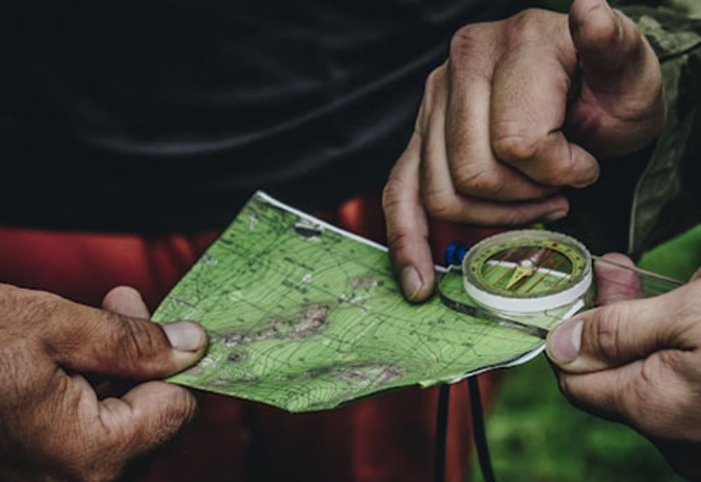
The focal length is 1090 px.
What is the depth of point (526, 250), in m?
0.482
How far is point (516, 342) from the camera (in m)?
0.434
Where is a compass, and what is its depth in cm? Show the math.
Location: (527, 271)
Edges: (463, 273), (590, 268)
Size in the image = √((590 − 463)² + (273 − 268)²) = 127 px
Real size ≈ 5.5 cm
Distance = focal length × real size / size in the image = 1090 × 5.5 / 127 = 47.2 cm
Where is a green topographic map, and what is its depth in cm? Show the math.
Location: (324, 318)
Edges: (173, 290), (537, 352)
Size in the image = √((537 − 173)² + (352 − 290)²) = 369 px
Real size ≈ 16.3 cm
Distance = focal length × real size / size in the image = 1090 × 16.3 / 369 = 48.1 cm
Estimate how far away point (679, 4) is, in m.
0.537
